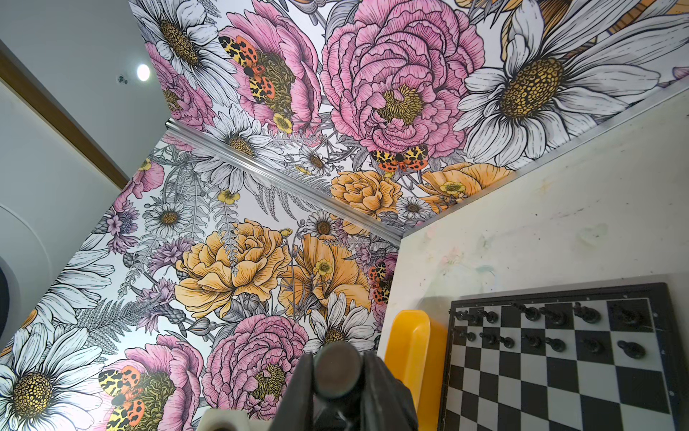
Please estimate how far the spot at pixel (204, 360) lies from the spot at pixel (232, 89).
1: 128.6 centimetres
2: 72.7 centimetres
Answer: 2
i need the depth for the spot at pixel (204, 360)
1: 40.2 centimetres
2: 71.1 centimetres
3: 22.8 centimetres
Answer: 2
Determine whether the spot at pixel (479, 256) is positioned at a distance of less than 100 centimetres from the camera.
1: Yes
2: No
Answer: 1
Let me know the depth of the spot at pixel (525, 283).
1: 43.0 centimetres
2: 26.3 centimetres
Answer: 1
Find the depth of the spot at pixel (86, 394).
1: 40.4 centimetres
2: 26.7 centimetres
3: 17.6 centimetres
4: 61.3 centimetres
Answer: 4
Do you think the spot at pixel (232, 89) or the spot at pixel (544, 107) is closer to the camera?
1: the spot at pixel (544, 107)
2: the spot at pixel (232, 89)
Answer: 1
